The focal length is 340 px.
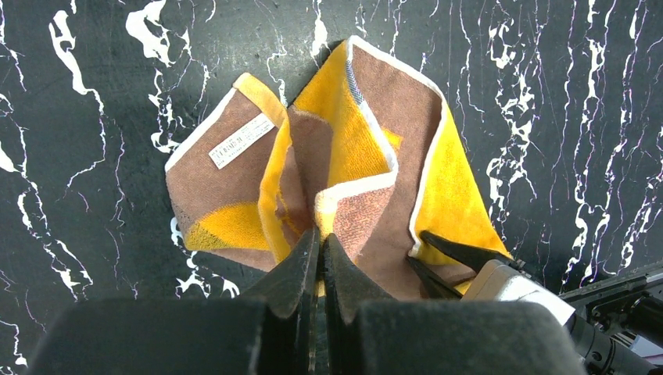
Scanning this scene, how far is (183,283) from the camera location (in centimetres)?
29.2

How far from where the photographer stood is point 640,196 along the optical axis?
463mm

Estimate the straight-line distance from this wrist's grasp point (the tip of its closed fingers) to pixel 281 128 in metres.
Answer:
0.150

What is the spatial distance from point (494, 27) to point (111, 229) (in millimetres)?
382

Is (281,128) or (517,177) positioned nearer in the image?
(281,128)

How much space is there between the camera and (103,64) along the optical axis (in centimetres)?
23.2

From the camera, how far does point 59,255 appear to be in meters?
0.256

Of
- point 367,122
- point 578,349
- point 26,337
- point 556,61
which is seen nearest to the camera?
point 367,122

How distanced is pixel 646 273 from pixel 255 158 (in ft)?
2.051

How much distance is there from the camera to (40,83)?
0.734 ft

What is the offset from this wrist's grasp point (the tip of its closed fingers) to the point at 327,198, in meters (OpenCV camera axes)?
(0.003, -0.016, -0.005)

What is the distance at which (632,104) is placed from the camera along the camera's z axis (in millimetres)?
408

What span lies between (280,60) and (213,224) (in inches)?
5.57

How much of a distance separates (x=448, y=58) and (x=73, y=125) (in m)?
0.312

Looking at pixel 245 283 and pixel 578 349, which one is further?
pixel 245 283

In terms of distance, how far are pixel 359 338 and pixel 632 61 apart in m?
0.529

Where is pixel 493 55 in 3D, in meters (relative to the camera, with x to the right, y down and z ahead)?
(0.165, -0.133, 0.328)

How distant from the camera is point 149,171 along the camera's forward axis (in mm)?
260

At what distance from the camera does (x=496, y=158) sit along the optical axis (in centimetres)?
36.4

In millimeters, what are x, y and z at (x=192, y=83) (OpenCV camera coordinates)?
(-100, -81, 253)

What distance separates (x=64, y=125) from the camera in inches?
9.22

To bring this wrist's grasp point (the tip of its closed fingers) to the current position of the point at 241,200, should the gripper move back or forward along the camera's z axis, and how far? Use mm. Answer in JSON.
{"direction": "forward", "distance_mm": 132}

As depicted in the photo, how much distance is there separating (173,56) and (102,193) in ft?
0.381

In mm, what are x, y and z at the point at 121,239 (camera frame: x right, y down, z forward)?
(-162, 39, 267)

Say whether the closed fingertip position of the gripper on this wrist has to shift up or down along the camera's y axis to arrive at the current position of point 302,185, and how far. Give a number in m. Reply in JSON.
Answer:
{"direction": "up", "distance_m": 0.023}

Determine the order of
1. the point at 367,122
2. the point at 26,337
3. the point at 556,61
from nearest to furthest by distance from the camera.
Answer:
the point at 367,122 < the point at 26,337 < the point at 556,61

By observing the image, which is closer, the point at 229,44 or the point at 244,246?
the point at 229,44
